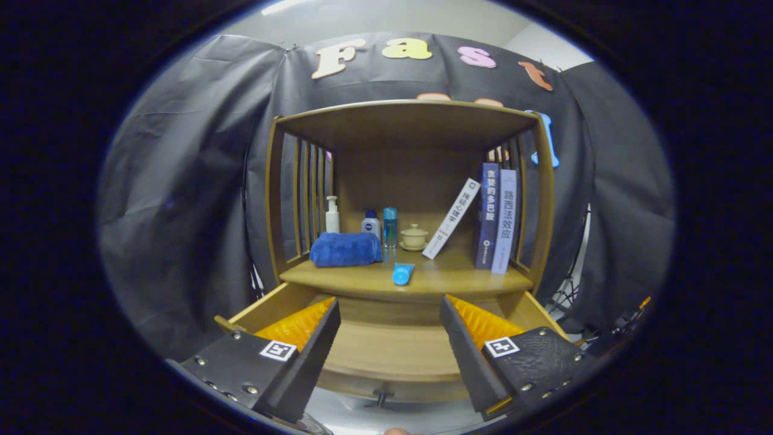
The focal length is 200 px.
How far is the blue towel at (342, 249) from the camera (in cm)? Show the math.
Real size ≈ 16.1 cm
Opposite edges: (311, 249), (380, 249)
Size in the image = 380 − 311 = 69 px
Depth = focal length × real size / size in the image = 200 × 16.1 / 69 = 46.7 cm
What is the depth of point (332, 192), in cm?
64.3
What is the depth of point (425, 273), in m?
0.41
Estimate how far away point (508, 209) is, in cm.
35.0
